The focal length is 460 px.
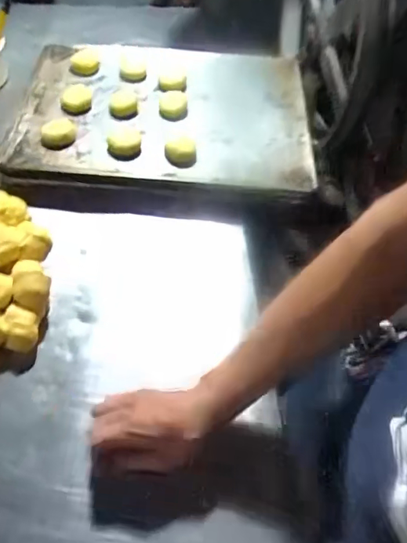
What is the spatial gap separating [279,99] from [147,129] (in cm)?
25.0

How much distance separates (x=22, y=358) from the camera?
55.3 centimetres

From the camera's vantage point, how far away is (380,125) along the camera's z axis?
89.6 cm

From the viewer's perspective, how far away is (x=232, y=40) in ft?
3.929

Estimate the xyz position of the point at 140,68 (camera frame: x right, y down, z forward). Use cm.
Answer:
(-11.1, -35.4, 79.1)

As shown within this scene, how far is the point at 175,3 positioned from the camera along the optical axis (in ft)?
3.487

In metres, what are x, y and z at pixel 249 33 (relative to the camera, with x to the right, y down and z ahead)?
(0.122, -0.630, 1.208)

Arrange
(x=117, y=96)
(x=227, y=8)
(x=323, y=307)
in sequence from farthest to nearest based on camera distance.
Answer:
1. (x=227, y=8)
2. (x=117, y=96)
3. (x=323, y=307)

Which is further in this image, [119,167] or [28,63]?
[28,63]

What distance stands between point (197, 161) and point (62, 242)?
0.229m

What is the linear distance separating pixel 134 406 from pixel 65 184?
0.349 metres

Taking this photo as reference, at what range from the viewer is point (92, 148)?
69.1 centimetres

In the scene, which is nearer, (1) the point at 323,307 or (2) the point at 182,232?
(1) the point at 323,307

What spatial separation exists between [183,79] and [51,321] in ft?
1.540

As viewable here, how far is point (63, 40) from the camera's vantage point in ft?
3.400

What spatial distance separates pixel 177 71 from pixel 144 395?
1.823ft

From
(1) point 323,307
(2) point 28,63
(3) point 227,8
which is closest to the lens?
(1) point 323,307

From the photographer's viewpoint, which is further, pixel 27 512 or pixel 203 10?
pixel 203 10

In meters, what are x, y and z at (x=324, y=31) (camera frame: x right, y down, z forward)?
(0.229, -0.454, 0.867)

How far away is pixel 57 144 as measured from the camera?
68.4cm

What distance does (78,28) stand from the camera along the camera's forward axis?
1.013m

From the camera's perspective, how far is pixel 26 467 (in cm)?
50.1

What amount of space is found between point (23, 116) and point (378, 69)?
0.614m
